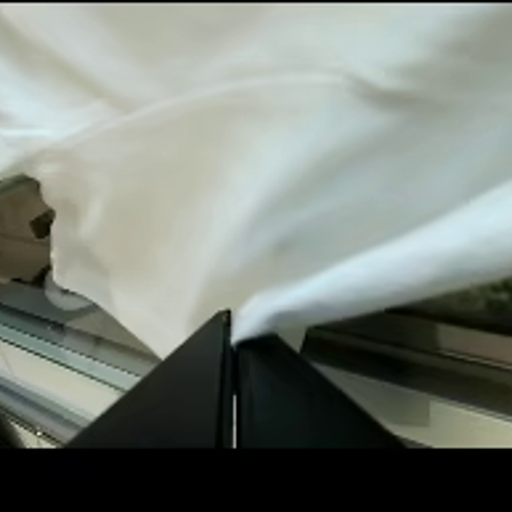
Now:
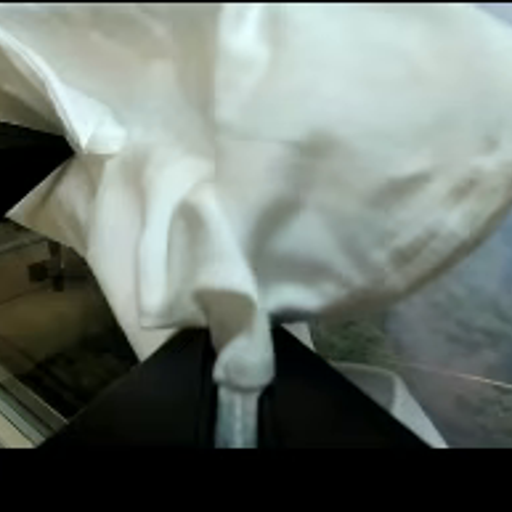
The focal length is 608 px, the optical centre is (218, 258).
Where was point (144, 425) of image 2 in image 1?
on the gripper
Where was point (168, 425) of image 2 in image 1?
on the gripper
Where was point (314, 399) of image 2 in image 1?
on the gripper
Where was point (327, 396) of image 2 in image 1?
on the gripper
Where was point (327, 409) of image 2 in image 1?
on the gripper
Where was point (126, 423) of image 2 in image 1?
on the gripper
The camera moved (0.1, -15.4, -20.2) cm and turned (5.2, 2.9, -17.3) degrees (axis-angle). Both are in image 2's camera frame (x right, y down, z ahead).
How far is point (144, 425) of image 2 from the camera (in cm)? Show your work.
In image 1: it moves with the camera, so can't triangulate
Estimated depth ≈ 10.3 cm
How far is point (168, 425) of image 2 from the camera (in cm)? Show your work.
In image 1: it moves with the camera, so can't triangulate
Estimated depth ≈ 10.5 cm
